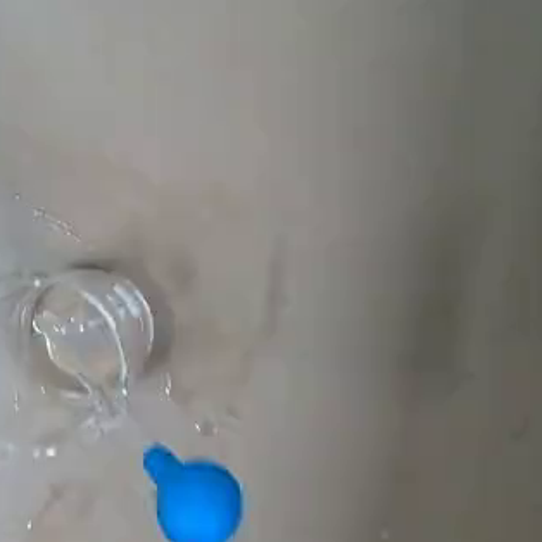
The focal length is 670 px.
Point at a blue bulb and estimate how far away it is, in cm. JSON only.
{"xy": [201, 499], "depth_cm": 24.9}
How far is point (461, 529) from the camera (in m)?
0.45
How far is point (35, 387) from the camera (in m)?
0.45
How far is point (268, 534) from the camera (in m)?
0.46
